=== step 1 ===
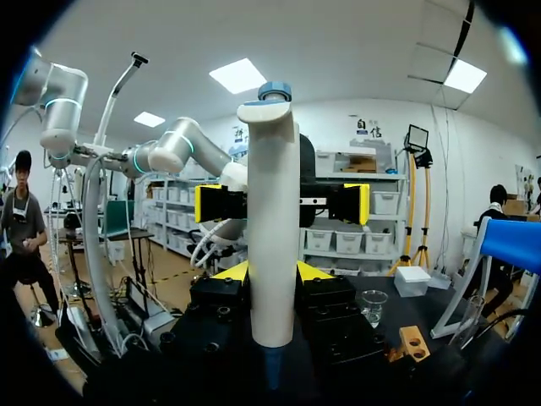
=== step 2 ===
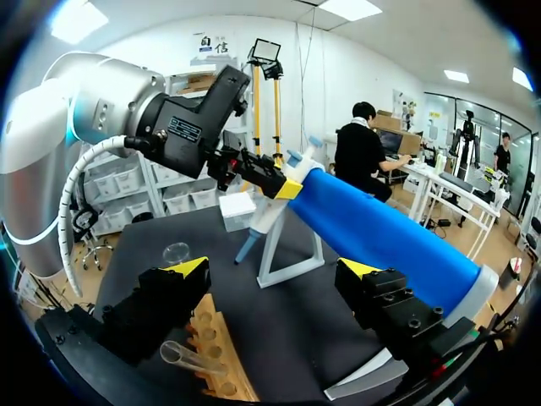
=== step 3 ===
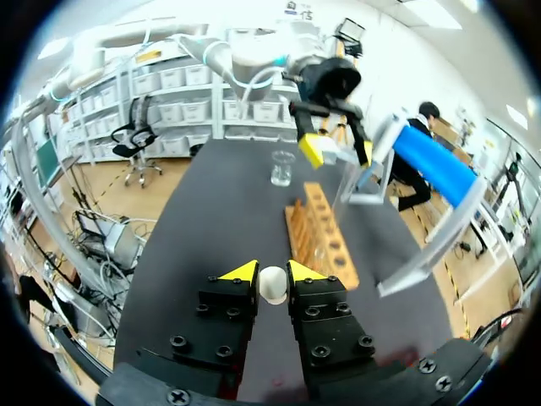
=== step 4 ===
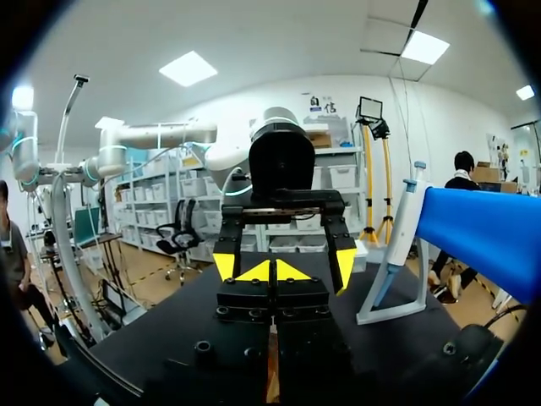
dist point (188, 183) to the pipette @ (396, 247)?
The estimated distance from the pipette @ (396, 247) to point (188, 183) is 2.3 metres.
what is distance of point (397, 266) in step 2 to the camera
The distance from the camera to point (397, 266) in step 2 is 0.1 metres.
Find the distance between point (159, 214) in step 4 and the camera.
Relative to the camera, point (159, 214) in step 4 sits at a depth of 2.4 metres.
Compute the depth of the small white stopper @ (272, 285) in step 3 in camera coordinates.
The camera is separated from the small white stopper @ (272, 285) in step 3 by 0.1 metres.
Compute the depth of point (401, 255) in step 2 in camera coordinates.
The camera sees point (401, 255) in step 2 at a depth of 0.1 metres.
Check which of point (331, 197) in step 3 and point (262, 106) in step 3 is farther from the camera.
From the camera's viewpoint, the farther of point (331, 197) in step 3 and point (262, 106) in step 3 is point (262, 106) in step 3.
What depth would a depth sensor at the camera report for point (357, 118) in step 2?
Point (357, 118) in step 2 appears at a camera distance of 1.3 metres.
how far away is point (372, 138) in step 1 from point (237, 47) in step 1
Between point (237, 47) in step 1 and point (372, 138) in step 1, the distance is 2.0 metres.
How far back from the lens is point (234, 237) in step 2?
The camera sees point (234, 237) in step 2 at a depth of 0.5 metres.
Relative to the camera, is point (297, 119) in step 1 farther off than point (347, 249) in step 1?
yep
